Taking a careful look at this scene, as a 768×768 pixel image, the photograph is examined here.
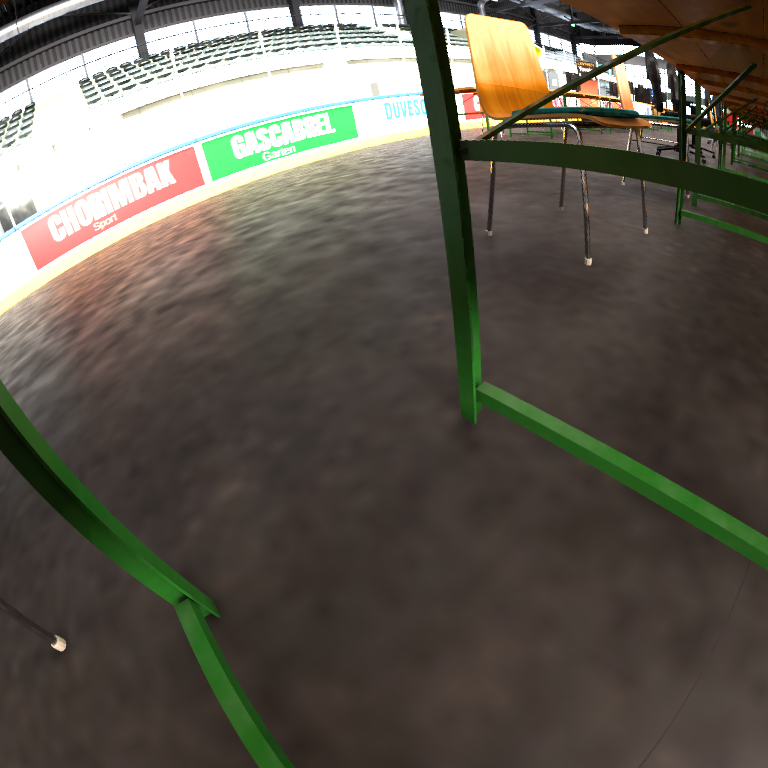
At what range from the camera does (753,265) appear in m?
0.933

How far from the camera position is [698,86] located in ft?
3.543

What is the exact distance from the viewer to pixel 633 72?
20.186m

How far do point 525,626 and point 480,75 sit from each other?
1510mm

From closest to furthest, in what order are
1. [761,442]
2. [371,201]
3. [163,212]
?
[761,442], [371,201], [163,212]

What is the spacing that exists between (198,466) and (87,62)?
16459 millimetres

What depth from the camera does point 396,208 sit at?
6.295 feet

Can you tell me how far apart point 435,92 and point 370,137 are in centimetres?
746.5

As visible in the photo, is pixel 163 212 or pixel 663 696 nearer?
pixel 663 696

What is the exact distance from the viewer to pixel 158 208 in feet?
15.487

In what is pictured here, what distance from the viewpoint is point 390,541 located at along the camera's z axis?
50.9cm

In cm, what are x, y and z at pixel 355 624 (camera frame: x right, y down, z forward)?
(-3.5, 29.8, 42.0)

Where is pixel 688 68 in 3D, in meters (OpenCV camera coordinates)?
(1.173, -1.216, 0.812)

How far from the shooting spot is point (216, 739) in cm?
30.2

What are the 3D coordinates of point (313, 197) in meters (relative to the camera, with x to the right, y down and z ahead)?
(-0.537, -1.419, 2.710)

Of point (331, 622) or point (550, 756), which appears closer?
point (550, 756)

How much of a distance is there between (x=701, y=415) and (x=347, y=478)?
2.117 feet

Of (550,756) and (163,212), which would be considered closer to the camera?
(550,756)

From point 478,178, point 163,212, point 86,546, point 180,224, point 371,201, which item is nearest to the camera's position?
point 86,546

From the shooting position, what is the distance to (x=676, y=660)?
28.1 centimetres

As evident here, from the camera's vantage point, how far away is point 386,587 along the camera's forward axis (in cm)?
45.5

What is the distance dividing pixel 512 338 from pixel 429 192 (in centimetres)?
167.1

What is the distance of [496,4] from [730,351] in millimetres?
29420
